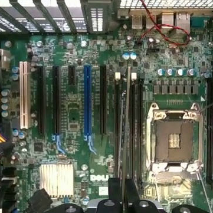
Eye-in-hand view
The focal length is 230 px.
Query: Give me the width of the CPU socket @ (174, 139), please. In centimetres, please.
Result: Roughly 7.8 cm.
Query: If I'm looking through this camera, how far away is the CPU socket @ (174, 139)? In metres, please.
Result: Roughly 0.313 m.
